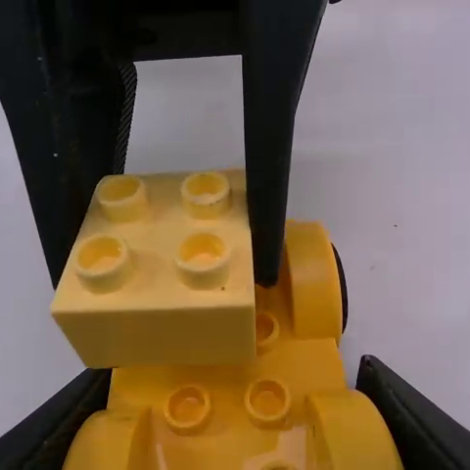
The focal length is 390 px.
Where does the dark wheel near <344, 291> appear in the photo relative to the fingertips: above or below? Above.
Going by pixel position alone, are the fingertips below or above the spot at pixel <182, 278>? Below.
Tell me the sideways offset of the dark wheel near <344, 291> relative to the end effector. 2.7 centimeters right.
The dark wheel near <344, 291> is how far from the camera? ~9.6 centimeters.
